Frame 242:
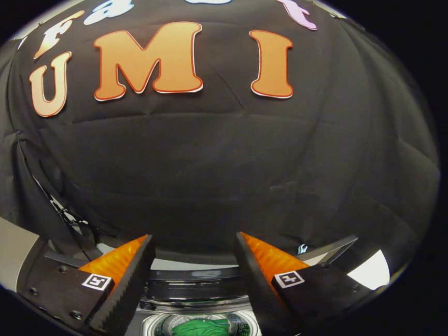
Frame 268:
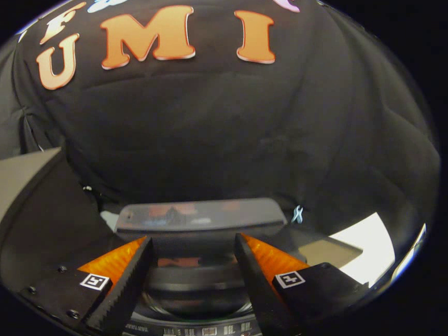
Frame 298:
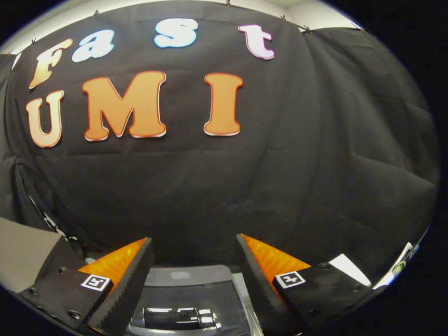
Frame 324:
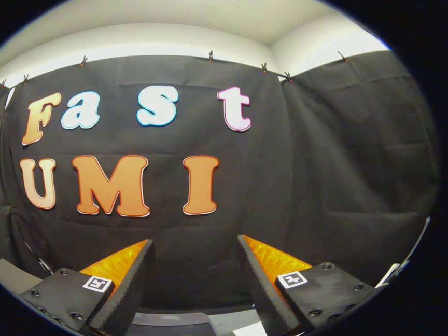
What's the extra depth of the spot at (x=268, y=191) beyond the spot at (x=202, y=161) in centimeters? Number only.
13.2

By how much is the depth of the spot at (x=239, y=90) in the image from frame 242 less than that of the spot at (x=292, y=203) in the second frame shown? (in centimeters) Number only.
65.1

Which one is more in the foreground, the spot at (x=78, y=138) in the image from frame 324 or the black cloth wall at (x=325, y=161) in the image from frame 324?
spot at (x=78, y=138) in the image from frame 324

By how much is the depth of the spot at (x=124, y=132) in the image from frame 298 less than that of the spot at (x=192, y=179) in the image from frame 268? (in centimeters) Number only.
30.3

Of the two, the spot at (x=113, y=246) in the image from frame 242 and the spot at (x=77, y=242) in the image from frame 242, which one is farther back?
spot at (x=113, y=246) in the image from frame 242

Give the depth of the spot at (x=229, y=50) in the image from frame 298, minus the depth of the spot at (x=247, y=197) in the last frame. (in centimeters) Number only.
-28.6

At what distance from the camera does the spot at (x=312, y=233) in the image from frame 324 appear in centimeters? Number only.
79.8

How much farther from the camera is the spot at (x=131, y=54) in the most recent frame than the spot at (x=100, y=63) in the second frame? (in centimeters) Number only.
28.0

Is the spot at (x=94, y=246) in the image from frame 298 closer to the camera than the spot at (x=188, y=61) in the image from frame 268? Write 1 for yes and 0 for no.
0

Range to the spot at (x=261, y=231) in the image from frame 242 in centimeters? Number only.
88.3

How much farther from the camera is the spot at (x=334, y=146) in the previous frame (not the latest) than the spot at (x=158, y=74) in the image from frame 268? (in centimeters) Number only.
25.7

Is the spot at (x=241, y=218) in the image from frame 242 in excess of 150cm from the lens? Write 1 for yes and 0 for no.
0

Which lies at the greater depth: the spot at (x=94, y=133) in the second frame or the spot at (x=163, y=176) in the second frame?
spot at (x=163, y=176) in the second frame

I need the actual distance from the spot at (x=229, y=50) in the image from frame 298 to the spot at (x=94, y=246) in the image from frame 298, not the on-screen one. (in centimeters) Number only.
159.7

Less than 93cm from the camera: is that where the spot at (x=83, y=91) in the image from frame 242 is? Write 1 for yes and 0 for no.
1

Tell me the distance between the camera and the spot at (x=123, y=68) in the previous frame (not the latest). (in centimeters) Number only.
48.6

